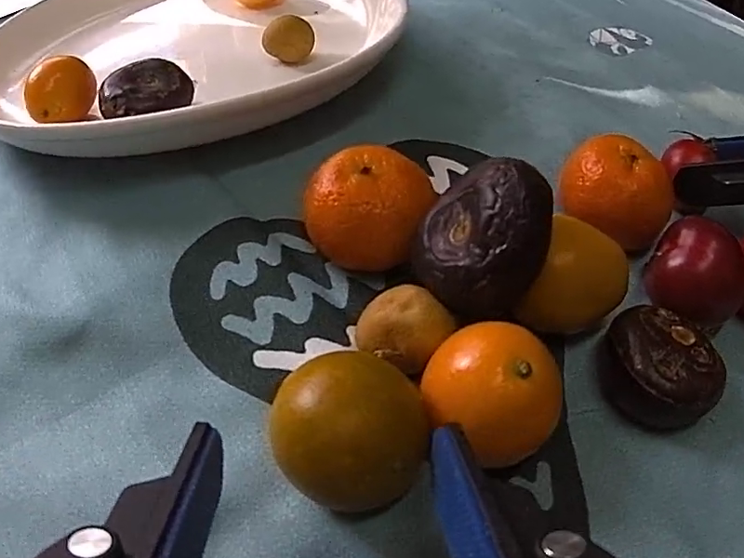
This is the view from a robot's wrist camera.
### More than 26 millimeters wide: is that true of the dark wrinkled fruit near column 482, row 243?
yes

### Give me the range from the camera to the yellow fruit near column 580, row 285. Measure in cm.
The camera is 15.6 centimeters from the yellow fruit near column 580, row 285.

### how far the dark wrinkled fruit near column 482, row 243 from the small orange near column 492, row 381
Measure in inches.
approx 1.5 inches

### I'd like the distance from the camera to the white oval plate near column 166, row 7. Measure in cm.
That's 35.1 centimeters.

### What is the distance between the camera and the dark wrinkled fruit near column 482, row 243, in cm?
Roughly 14.5 centimeters.

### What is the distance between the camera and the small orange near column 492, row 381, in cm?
Roughly 12.6 centimeters.

